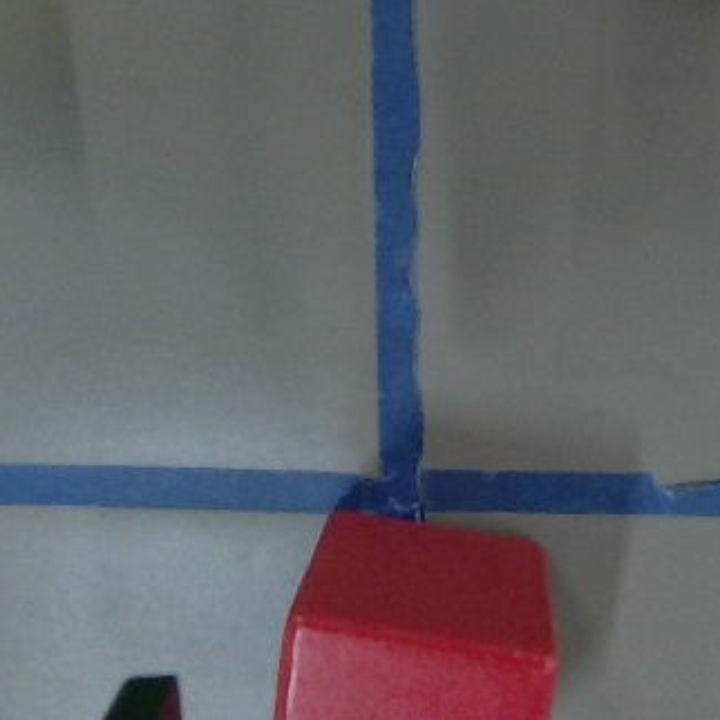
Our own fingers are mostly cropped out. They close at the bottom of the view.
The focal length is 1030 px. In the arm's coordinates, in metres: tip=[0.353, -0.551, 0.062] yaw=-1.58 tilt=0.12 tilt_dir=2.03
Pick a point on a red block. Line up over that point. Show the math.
Red block: pixel (421, 658)
Spot straight below the gripper: (498, 608)
Error right in the image ~ -0.013 m
Error up in the image ~ -0.004 m
Image right, in the arm's axes = (cos(yaw), sin(yaw)) = (cos(-1.58), sin(-1.58)) = (-0.009, -1.000)
Image up, in the arm's axes = (-sin(yaw), cos(yaw)) = (1.000, -0.009)
Move = error right * image right + error up * image up = -0.013 * (-0.009, -1.000) + (-0.004) * (1.000, -0.009) = (-0.004, 0.013) m
Target = tip + move = (0.353, -0.551) + (-0.004, 0.013) = (0.349, -0.538) m
Length of the move = sqrt((-0.004)**2 + 0.013**2) = 0.014 m
Lined up to begin with (within 0.02 m)? 0.014 < 0.02, so yes
